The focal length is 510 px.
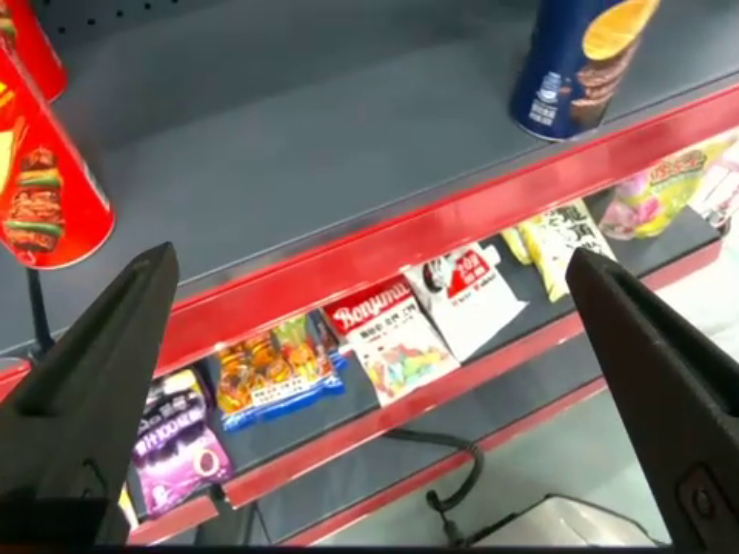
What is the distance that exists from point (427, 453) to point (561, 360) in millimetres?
381

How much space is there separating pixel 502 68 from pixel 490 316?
15.92 inches

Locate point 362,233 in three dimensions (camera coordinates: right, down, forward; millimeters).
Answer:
(-5, -27, 321)

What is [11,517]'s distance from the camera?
0.194 ft

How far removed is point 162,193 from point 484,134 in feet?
0.751

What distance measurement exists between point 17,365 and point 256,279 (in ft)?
0.452

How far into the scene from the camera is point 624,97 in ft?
1.281

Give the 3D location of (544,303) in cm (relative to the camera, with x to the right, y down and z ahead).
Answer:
(26.1, 4.1, 77.9)

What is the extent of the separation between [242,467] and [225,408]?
0.250 ft

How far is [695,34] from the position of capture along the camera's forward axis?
1.445 ft

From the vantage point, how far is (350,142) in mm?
364

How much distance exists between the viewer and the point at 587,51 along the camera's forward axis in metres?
0.318

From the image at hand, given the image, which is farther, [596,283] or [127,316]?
[596,283]

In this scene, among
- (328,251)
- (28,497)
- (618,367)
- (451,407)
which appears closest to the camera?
(28,497)

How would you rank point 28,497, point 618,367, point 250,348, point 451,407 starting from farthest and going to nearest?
point 451,407 > point 250,348 > point 618,367 > point 28,497

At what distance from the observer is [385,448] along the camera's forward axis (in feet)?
3.424

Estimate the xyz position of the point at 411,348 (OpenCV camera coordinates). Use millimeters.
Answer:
(57, 100, 707)

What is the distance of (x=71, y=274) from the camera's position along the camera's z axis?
296mm

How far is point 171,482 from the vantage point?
0.605m

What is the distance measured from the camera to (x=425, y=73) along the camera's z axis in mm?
410

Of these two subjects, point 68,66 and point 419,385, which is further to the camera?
point 419,385

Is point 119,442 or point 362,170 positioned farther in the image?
point 362,170

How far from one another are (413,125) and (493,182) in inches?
2.94
